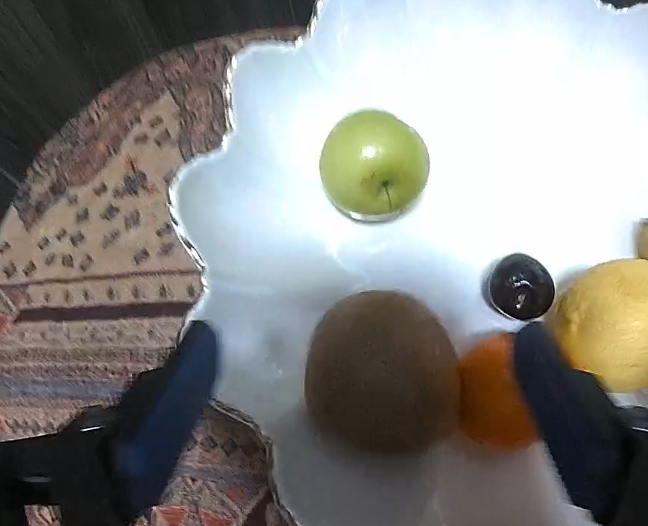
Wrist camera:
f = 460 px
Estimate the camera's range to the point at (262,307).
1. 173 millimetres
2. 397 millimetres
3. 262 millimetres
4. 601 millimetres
1. 173 millimetres
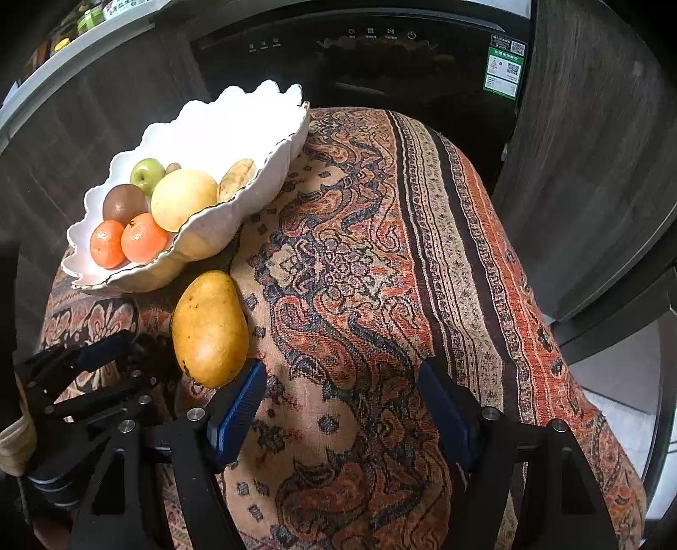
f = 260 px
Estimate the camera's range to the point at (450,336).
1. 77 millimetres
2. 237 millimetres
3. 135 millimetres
3. 135 millimetres
